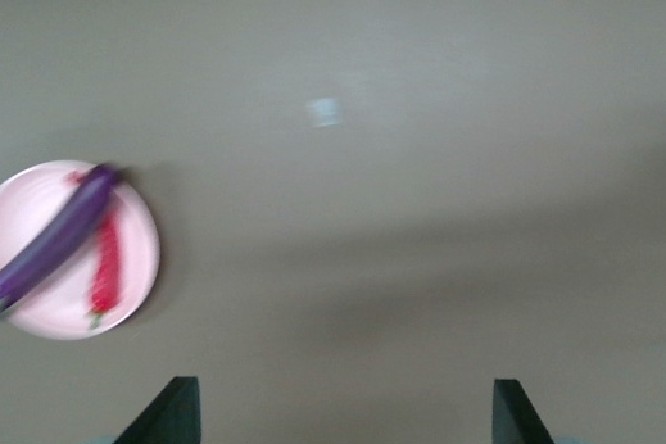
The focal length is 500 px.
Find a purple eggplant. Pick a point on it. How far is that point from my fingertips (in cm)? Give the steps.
Where the fingertips would meet: at (348, 388), depth ≈ 16.4 cm
Purple eggplant: at (81, 214), depth ≈ 51.5 cm
Ahead = object depth − fingertip depth = 51.5 − 16.4 = 35.1 cm
Right of the fingertips ≈ -30.1 cm
Down from the fingertips ≈ -4.7 cm
Straight-line distance = √(ahead² + right² + down²) = √(35.1² + (-30.1)² + (-4.7)²) = 46.5 cm
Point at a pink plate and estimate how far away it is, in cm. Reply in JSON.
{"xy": [21, 207], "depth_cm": 56.4}
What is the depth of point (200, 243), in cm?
57.7
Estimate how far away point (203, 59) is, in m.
0.551
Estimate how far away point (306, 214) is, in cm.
57.1
